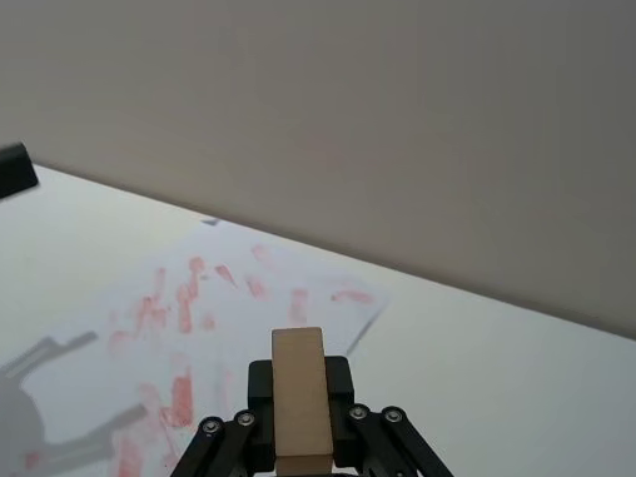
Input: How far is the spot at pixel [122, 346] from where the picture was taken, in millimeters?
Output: That's 364 mm.
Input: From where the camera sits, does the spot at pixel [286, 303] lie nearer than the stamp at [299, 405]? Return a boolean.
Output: false
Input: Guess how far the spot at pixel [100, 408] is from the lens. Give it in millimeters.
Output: Roughly 318 mm from the viewpoint.
